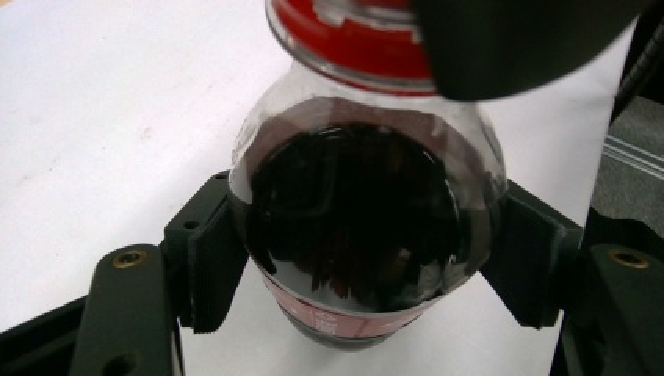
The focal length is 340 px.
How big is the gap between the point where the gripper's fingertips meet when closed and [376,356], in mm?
101

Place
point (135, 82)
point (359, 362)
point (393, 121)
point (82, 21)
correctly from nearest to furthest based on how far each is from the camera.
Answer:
point (393, 121) → point (359, 362) → point (135, 82) → point (82, 21)

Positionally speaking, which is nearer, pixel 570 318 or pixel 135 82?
pixel 570 318

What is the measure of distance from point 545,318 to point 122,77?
0.304 metres

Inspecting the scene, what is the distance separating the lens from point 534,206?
8.4cm

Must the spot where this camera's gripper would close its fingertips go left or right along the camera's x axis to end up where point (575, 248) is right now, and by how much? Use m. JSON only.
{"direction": "right", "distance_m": 0.045}

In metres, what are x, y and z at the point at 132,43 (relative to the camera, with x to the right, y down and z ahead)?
(-0.168, -0.122, 0.283)

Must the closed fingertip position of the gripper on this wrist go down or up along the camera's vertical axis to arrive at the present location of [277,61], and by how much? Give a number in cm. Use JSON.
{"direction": "up", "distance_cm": 10.5}

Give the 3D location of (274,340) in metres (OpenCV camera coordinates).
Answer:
(-0.029, 0.078, 0.172)

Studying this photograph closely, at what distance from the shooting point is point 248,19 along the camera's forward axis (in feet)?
0.990

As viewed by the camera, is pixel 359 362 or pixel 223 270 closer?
pixel 223 270

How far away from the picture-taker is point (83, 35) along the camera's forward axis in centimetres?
28.7

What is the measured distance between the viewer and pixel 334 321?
8.5 centimetres

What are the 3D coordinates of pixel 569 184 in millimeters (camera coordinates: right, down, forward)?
(156, -3, 222)

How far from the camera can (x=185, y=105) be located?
0.819 ft

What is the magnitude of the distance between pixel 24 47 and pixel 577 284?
39.2 centimetres

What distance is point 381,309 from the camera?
76 millimetres

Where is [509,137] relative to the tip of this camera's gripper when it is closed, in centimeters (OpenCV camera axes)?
(11.7, -3.8, 13.0)

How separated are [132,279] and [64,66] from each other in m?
0.291

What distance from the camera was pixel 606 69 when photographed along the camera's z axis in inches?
10.97

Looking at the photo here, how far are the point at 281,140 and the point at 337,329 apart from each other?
5.3 cm

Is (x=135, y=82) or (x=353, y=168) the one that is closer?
(x=353, y=168)

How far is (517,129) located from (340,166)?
0.224 metres

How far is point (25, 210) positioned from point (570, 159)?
353 mm

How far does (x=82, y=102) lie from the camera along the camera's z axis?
0.249 m

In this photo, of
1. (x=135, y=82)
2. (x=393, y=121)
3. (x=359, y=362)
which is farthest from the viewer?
(x=135, y=82)

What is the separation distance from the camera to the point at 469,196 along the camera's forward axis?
7.3 cm
